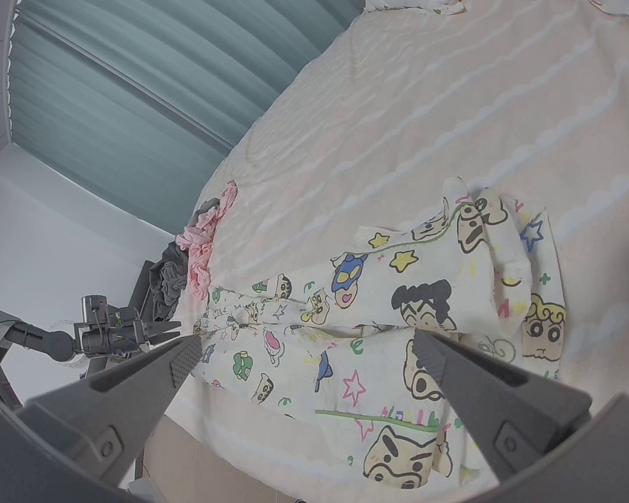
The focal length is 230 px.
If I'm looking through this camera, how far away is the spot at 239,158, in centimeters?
Looks like 103.7 cm.

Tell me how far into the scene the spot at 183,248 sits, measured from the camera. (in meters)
Its depth is about 0.808 m.

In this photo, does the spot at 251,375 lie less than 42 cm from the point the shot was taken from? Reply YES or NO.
YES

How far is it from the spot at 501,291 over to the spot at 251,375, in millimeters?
My estimate is 310 mm.

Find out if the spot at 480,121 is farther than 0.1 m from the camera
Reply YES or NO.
YES

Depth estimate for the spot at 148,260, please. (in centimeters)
Close to 226.8 cm.

